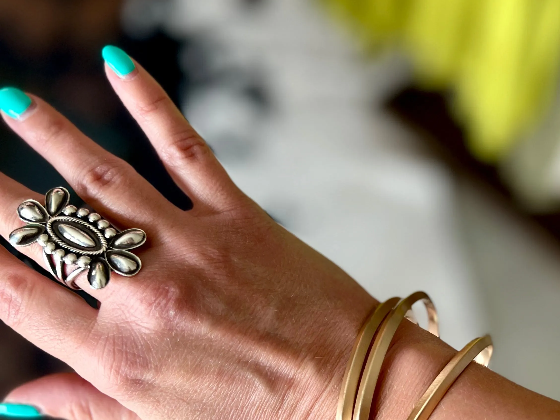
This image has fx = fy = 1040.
Tip to tip, the silver ring at (77, 240) measures about 3.8 centimeters.
The thin gold bangle at (373, 380) sits 29.5 centimeters from the camera.
